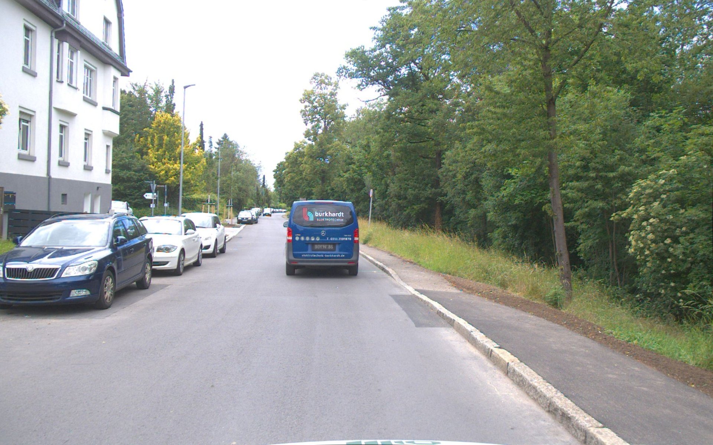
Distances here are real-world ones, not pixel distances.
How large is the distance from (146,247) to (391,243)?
50.5 ft

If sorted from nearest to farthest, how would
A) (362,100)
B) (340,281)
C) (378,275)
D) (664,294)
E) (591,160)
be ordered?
(340,281) → (378,275) → (664,294) → (591,160) → (362,100)

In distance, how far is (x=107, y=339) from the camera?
7305 millimetres

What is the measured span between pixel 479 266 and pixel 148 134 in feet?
136

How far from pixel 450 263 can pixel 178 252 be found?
8.16 meters

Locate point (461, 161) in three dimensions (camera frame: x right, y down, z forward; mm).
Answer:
(5860, -3216, 35457)

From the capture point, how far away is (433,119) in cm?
4333

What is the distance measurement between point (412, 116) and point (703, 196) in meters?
30.9

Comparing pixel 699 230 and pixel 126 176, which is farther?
pixel 126 176

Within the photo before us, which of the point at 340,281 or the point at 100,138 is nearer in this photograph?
the point at 340,281

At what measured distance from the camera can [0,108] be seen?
711 inches

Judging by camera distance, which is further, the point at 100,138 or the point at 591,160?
the point at 100,138

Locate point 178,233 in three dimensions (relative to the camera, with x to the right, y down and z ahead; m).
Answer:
(-4.77, 0.36, 15.49)

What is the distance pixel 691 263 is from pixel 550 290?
15.3 ft

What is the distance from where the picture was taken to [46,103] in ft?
85.0

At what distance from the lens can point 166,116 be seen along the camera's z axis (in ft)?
171

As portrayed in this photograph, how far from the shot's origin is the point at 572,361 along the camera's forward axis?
6.16 meters

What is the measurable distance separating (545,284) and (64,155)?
2322 centimetres

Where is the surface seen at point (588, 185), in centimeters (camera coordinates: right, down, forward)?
(777, -108, 2061)

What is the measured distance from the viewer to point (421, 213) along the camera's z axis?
48953 mm

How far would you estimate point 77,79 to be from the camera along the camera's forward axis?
1131 inches

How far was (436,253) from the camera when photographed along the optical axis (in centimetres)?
2036

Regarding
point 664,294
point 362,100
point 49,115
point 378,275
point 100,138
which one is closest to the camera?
point 378,275
